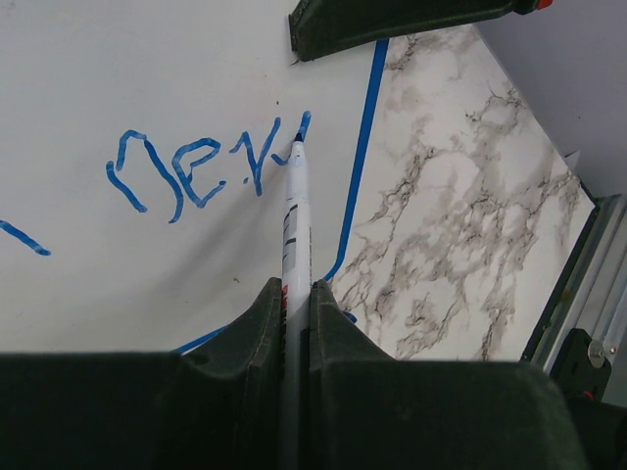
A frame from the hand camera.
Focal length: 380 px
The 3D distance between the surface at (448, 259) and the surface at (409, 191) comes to 2.8 inches.
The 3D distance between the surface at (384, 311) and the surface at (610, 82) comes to 14.5 inches.
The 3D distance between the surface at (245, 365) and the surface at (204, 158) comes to 3.5 inches.
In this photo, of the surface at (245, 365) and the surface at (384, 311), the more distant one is the surface at (384, 311).
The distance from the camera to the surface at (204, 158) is 5.4 inches.
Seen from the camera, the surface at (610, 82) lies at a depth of 16.3 inches.
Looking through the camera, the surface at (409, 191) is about 13.1 inches away.
